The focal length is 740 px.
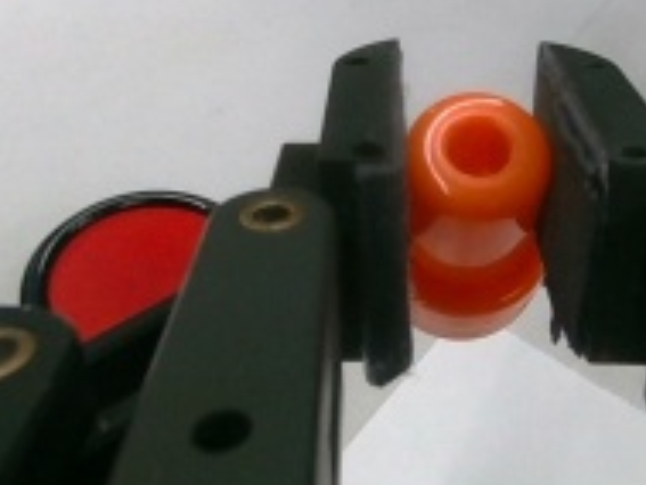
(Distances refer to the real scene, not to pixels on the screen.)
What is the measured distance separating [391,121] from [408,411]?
14.2cm

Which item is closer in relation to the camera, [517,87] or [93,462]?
[93,462]

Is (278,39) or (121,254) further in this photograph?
(278,39)

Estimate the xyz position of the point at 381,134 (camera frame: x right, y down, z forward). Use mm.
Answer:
(7, -12, 83)

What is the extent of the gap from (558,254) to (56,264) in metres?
0.16

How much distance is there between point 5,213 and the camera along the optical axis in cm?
24.2

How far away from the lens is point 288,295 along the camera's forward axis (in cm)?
6.6

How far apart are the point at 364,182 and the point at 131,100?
22.2 centimetres

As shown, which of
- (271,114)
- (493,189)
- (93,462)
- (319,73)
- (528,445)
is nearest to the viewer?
(93,462)

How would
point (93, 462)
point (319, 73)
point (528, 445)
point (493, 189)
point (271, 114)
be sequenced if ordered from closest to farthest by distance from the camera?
point (93, 462), point (493, 189), point (528, 445), point (271, 114), point (319, 73)

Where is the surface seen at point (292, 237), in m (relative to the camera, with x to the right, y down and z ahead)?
(-0.003, -0.001, 0.074)

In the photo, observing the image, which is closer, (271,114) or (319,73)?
(271,114)

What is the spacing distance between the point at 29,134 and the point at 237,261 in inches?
8.58

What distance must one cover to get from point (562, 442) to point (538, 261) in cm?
13.0

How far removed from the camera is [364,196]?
8.0cm

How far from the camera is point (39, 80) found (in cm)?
28.4

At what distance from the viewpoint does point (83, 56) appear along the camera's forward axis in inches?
11.69

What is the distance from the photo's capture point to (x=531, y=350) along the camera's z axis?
23.1cm

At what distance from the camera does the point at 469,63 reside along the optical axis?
1.090 ft

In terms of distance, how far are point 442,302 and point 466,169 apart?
19 mm

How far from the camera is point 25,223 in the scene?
0.24m

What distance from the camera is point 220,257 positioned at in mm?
71

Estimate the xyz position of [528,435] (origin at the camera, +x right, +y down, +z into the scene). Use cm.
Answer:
(5.9, 5.5, 21.2)
